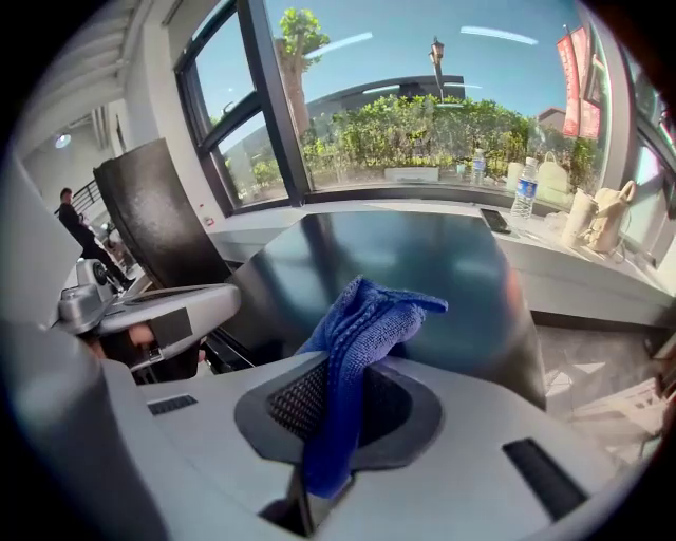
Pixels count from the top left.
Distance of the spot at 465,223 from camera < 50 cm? Yes.
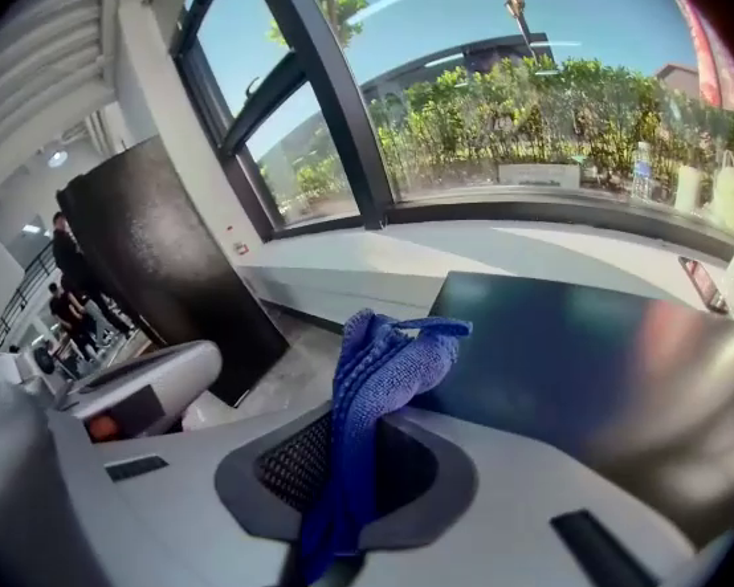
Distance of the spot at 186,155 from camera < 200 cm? Yes.
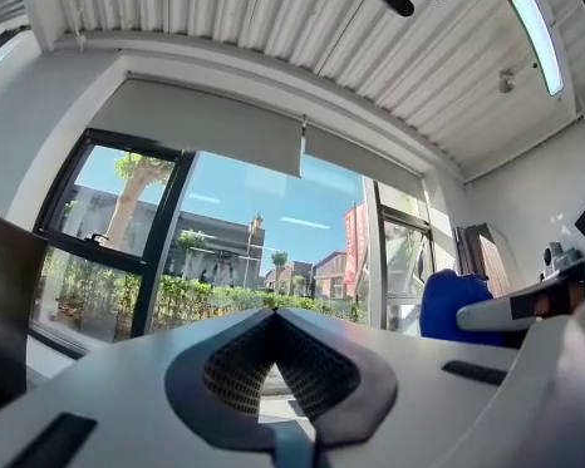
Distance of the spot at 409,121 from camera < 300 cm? Yes.
